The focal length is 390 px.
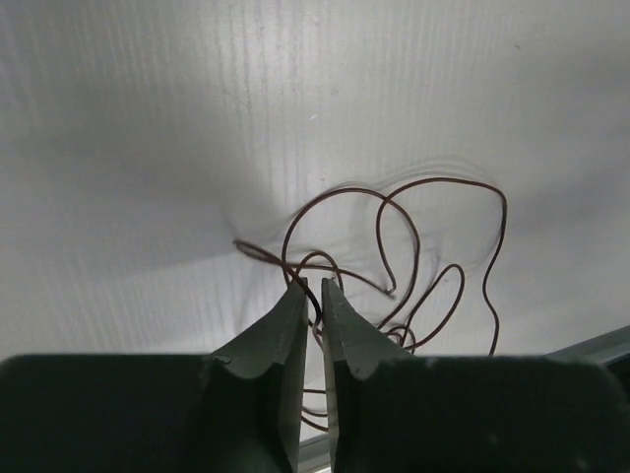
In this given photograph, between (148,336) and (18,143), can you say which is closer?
(18,143)

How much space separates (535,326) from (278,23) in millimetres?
270

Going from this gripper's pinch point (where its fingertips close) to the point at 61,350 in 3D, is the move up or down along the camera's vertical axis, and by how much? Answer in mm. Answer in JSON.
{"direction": "down", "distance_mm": 27}

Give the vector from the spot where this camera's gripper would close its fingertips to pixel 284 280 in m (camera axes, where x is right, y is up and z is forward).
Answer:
(-0.013, 0.000, 0.031)

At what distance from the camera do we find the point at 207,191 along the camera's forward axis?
14.7cm

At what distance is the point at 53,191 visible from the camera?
128mm

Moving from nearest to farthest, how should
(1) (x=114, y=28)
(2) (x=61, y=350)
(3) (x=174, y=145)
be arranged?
1. (1) (x=114, y=28)
2. (3) (x=174, y=145)
3. (2) (x=61, y=350)

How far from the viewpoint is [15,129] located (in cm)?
11.6

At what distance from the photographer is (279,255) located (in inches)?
6.79

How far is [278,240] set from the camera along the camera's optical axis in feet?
0.552

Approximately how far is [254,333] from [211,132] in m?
0.079

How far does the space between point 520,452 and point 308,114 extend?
0.445 ft

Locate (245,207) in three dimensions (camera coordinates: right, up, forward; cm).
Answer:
(-2.9, 1.4, 15.6)

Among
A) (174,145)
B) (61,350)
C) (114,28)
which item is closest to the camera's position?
(114,28)

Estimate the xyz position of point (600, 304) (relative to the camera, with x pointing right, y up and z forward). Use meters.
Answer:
(0.226, -0.050, 0.305)

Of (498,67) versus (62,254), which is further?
(498,67)

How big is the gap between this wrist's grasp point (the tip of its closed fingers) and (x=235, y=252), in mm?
38

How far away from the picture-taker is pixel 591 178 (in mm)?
224

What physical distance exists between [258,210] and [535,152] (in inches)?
5.75

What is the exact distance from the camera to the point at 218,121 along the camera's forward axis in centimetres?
13.6

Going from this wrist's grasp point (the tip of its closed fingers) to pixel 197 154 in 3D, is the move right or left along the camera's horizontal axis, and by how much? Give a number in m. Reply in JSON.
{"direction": "left", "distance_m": 0.042}

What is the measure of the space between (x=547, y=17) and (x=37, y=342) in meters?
0.249

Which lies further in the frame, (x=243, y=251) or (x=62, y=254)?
(x=243, y=251)

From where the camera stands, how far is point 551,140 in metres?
0.198

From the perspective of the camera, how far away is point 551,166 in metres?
0.207

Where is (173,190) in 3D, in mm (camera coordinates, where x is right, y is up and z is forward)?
(-53, 19, 142)

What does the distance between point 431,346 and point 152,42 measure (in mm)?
221
